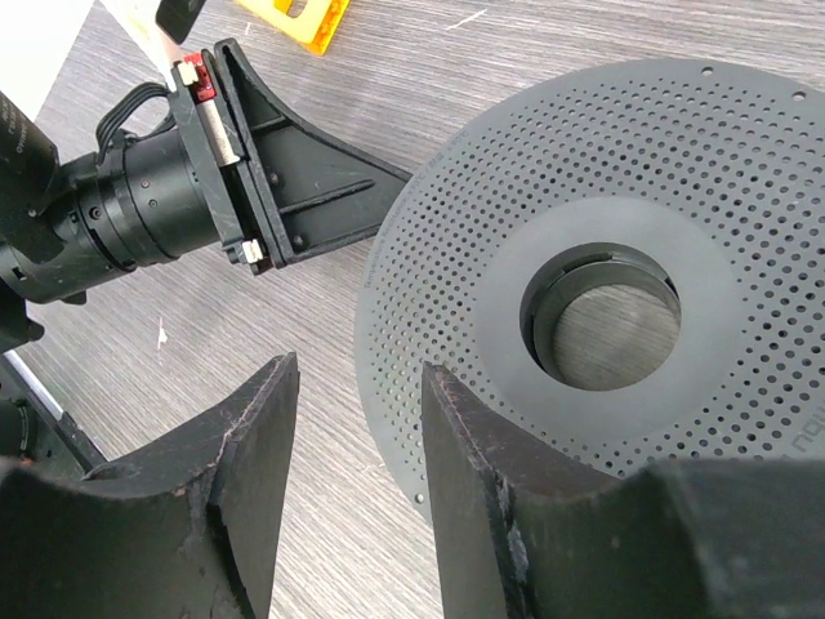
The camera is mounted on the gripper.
- If we only count the gripper's forward direction, how far is the grey spool from the fingertips in inches?
= 3.0
- Estimate how far the grey spool sits to the left or right of the gripper tips. In inches, please. Positive means right.
= +4.4
